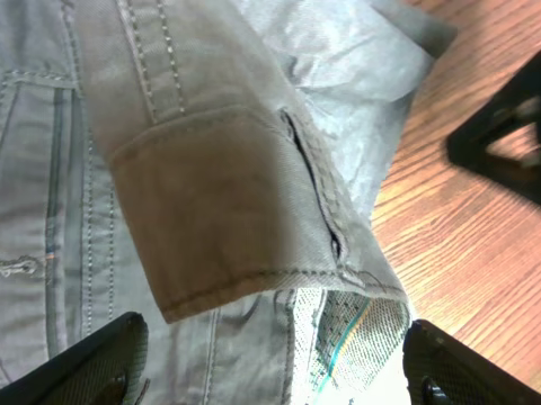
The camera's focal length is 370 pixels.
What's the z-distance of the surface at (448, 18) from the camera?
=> In this image, the depth of the surface at (448, 18) is roughly 22.1 cm.
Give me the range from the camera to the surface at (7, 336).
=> Measured from the camera, the surface at (7, 336) is 18.2 cm away.
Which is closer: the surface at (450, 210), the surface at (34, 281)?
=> Comparing the surface at (450, 210) with the surface at (34, 281), the nearer to the camera is the surface at (34, 281).
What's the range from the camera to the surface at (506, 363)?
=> Relative to the camera, the surface at (506, 363) sits at a depth of 30.2 cm.
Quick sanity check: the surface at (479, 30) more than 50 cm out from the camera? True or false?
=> False.
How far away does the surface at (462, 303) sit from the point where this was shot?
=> From where the picture was taken, the surface at (462, 303) is about 27.2 cm away.
